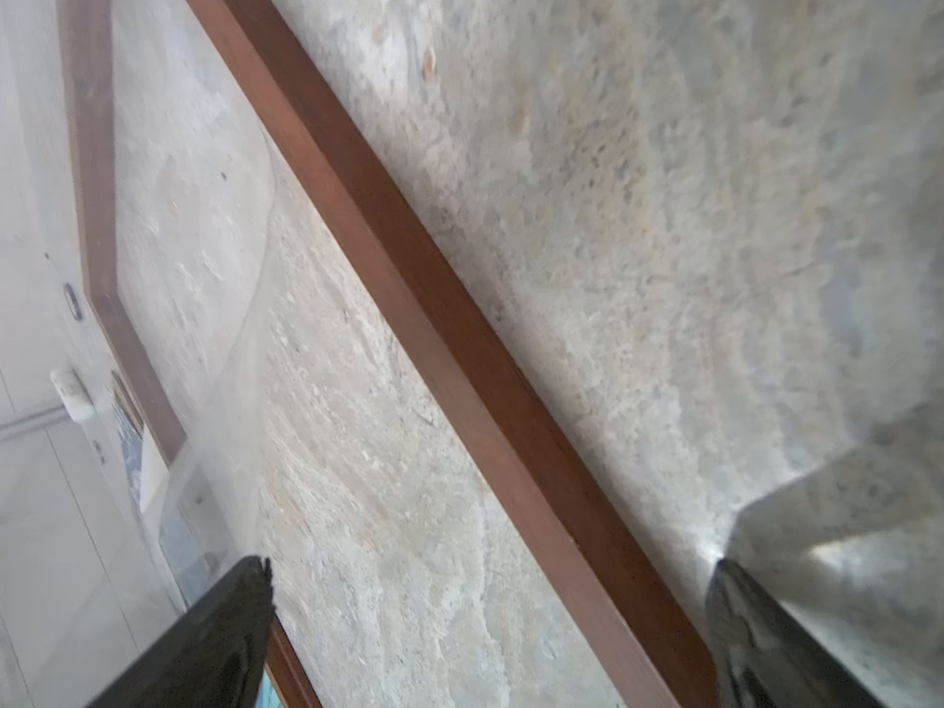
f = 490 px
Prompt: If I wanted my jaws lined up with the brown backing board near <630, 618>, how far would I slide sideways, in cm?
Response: right 3.1 cm

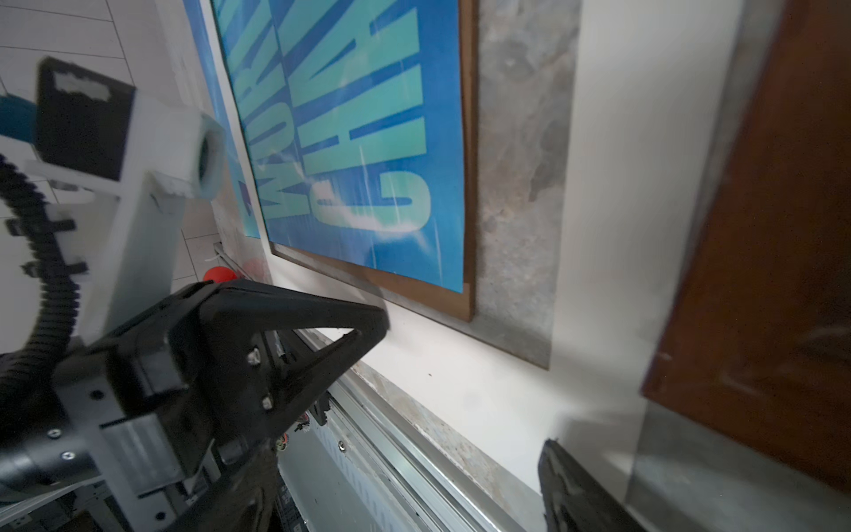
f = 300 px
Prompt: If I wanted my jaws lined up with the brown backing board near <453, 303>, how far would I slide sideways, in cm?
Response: right 1.8 cm

